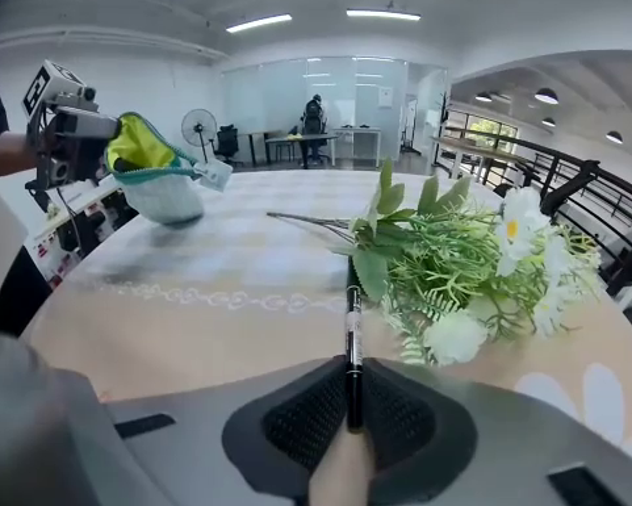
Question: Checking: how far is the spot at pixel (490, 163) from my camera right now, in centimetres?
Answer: 239.4 centimetres or so.

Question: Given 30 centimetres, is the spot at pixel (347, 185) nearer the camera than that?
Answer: no

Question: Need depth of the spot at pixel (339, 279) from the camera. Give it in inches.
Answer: It's about 6.6 inches away.

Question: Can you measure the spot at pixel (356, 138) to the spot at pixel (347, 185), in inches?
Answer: About 191.5 inches.

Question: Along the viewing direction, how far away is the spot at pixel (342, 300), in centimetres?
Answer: I'd say 14.7 centimetres.

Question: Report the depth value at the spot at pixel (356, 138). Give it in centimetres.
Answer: Somewhere near 438.1 centimetres.

